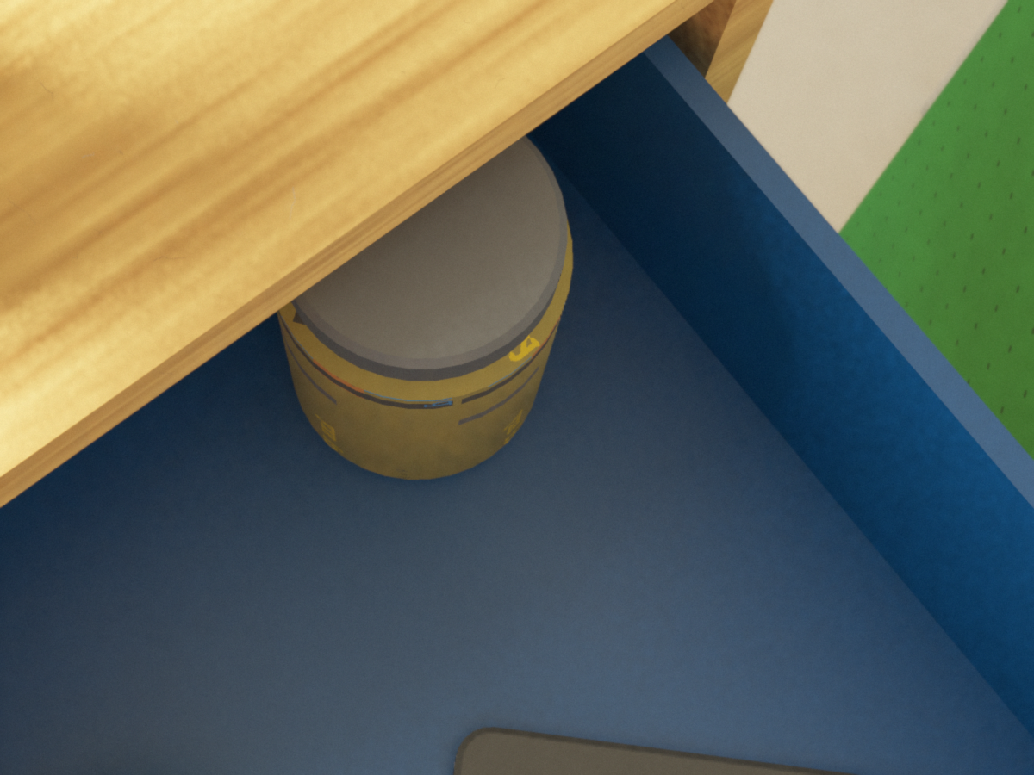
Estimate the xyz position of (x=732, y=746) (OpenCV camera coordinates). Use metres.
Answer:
(0.064, 0.106, 0.501)

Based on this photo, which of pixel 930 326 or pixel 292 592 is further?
pixel 930 326

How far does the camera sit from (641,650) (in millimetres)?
507

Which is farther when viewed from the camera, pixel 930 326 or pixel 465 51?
pixel 930 326

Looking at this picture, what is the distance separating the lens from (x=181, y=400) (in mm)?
517

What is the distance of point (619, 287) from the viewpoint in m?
0.535

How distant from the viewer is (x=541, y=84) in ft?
1.236

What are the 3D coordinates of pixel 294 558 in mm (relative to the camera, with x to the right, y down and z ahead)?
(-66, 51, 507)

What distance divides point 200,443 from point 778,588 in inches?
7.09

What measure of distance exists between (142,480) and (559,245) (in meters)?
0.170

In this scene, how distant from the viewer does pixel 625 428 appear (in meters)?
0.524

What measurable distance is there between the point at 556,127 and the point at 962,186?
378mm

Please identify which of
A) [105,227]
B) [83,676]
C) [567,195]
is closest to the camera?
[105,227]

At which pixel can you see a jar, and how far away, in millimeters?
[438,325], 401 millimeters

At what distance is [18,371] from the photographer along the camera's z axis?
0.352m

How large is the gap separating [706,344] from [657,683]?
0.348ft

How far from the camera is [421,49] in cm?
37.7

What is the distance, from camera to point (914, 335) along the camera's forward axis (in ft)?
1.370
